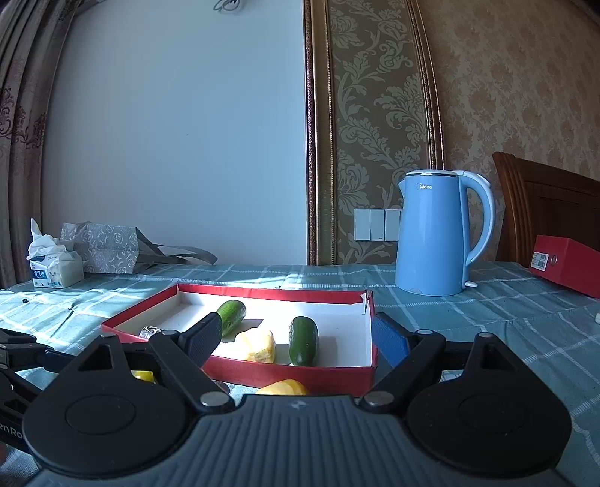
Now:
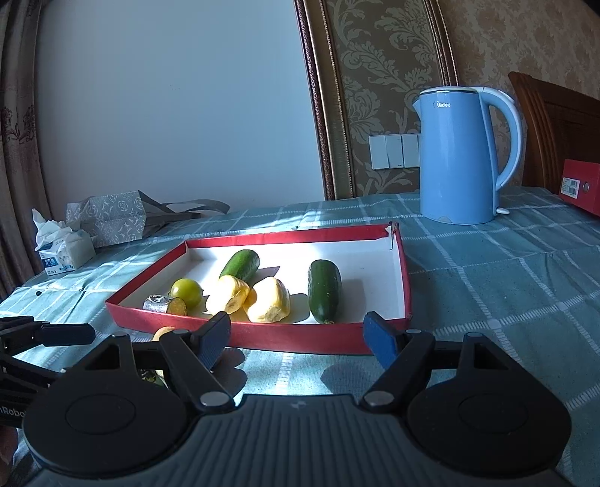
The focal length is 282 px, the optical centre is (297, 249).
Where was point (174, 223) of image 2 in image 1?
[162, 264]
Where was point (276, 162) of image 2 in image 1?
[265, 223]
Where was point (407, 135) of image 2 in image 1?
[390, 210]
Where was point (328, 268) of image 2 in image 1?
[309, 324]
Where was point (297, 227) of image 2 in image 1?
[280, 286]
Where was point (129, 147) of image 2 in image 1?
[129, 181]
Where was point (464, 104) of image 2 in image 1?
[444, 187]
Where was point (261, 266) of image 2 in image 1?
[246, 317]
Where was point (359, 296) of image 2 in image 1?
[332, 351]
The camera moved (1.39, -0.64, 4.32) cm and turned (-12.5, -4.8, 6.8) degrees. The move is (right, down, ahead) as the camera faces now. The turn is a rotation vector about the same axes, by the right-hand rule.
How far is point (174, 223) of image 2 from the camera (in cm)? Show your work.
In image 1: (162, 264)
Lens distortion: too large to triangulate
Depth ~ 69.4 cm
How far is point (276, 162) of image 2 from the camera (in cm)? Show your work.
In image 1: (265, 223)
Lens distortion: small
Without the rotation = (265, 223) rotated by (12.5, 4.8, -6.8) degrees = (281, 162)
Disparity in x = 281 - 276 = 5 px, too small to triangulate
Depth ~ 75.8 cm
